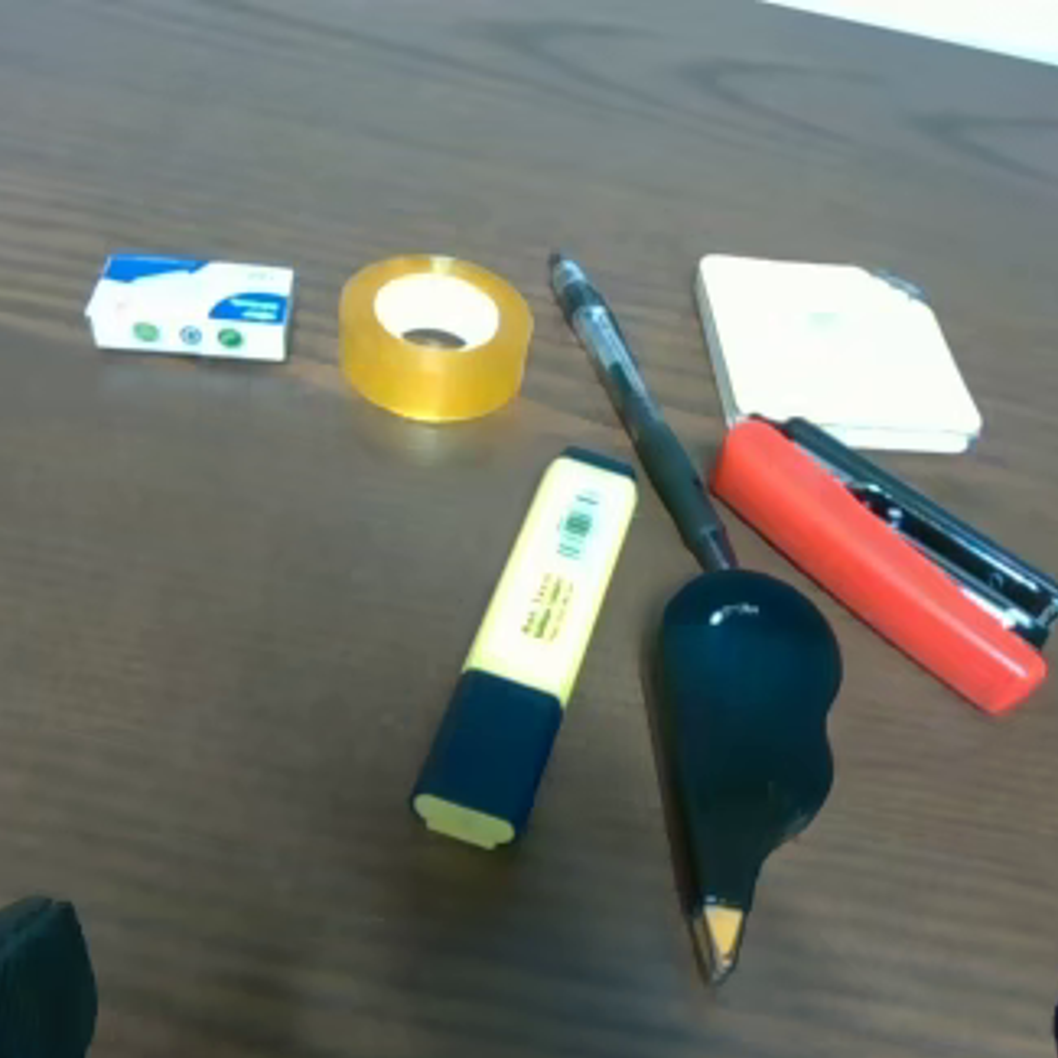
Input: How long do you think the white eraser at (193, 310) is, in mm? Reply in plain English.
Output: It comes to about 54mm.
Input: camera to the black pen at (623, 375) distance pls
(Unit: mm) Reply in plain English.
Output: About 316mm from the camera.
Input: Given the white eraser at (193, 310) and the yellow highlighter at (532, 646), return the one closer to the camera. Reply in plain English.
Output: It looks like the yellow highlighter is nearer.
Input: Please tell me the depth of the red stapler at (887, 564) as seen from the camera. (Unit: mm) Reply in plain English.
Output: Maybe 272mm.
